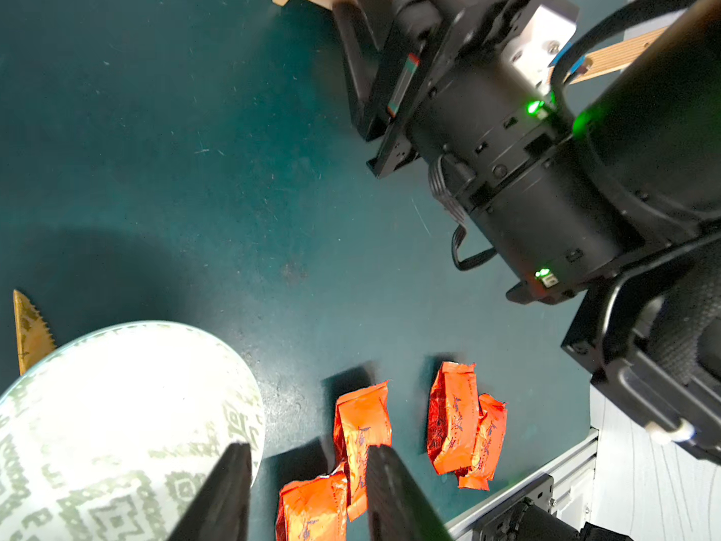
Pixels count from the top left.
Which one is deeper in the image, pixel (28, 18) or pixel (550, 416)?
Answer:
I think pixel (550, 416).
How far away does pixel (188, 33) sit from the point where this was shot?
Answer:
184 mm or so.
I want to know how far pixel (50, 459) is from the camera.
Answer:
Somewhere near 138 mm.
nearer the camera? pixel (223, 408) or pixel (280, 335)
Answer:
The nearer one is pixel (223, 408).
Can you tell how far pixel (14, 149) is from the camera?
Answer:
Roughly 136 mm from the viewpoint.
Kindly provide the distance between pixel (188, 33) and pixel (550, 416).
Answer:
Best guess: 624 mm.
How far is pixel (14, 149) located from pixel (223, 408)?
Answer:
Roughly 156 mm in a straight line.
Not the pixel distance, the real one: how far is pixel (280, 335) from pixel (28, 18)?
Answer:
About 206 mm, straight-line.
